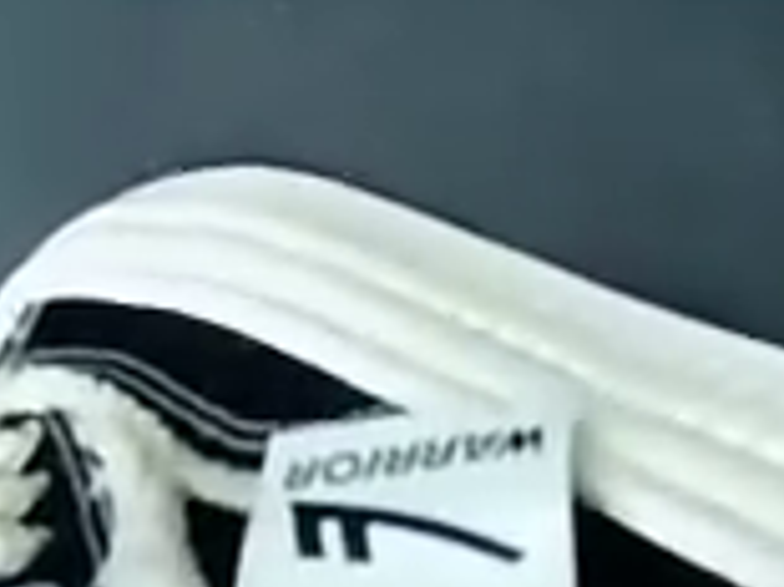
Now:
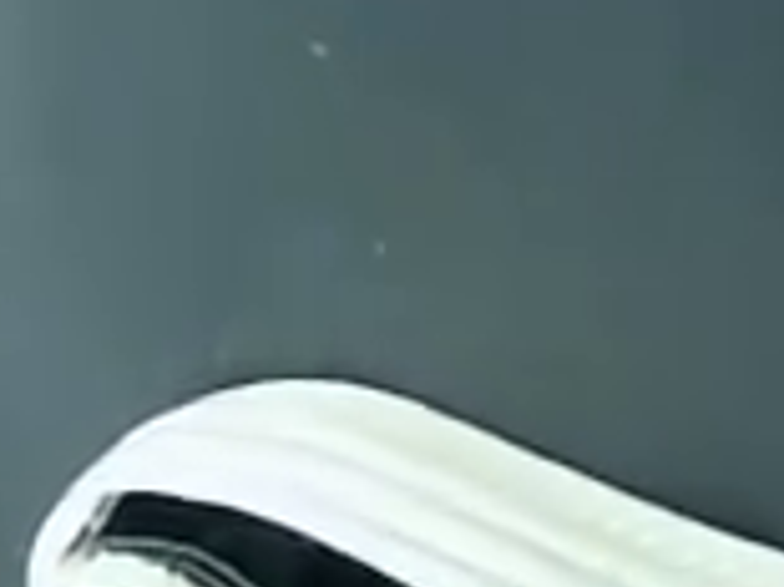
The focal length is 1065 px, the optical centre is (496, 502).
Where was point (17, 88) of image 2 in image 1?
out of view
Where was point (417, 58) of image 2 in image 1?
out of view
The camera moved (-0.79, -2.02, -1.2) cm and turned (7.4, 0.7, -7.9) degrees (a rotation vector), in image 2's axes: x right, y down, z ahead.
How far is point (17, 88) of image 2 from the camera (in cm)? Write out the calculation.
In image 1: out of view, so can't triangulate
Depth ≈ 27.9 cm
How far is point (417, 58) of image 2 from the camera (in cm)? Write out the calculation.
In image 1: out of view, so can't triangulate
Depth ≈ 15.3 cm
